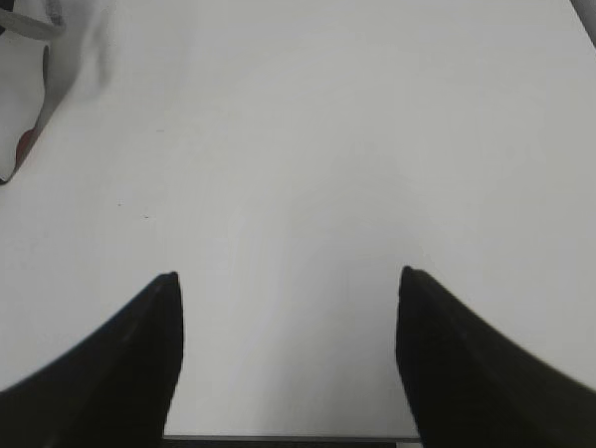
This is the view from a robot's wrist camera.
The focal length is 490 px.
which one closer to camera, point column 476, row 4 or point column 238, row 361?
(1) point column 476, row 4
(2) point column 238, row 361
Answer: 2
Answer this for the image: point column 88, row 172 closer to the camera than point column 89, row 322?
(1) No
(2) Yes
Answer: 1
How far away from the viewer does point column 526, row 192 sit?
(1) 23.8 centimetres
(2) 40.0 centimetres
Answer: 2
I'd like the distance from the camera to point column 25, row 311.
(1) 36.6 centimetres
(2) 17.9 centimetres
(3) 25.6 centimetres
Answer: 1
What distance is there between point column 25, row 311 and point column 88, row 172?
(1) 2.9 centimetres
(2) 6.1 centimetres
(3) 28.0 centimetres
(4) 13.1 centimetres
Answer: 4
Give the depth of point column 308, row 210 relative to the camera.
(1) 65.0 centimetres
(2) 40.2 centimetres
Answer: 2
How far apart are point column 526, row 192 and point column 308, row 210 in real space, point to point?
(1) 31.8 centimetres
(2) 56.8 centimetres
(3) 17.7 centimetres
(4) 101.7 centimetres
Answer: 3
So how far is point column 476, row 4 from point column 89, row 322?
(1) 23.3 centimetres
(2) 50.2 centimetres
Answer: 2
